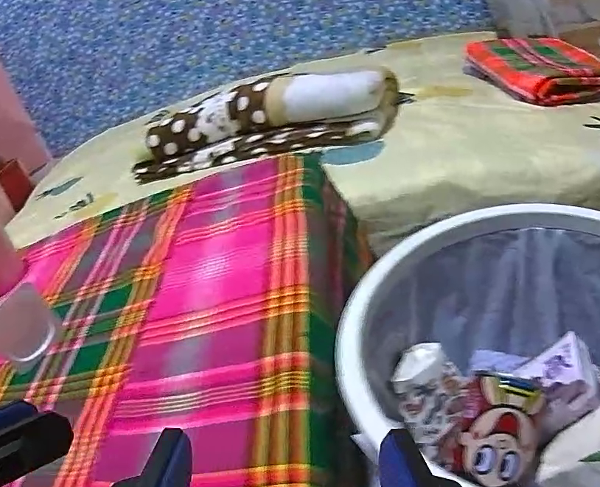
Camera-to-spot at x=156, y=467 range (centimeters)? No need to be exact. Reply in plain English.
The spot at x=156, y=467 sits 9cm from the camera.

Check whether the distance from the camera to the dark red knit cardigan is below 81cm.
There isn't a dark red knit cardigan in this view.

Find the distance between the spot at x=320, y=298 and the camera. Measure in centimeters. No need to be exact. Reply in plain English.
Measured from the camera, the spot at x=320, y=298 is 30cm away.

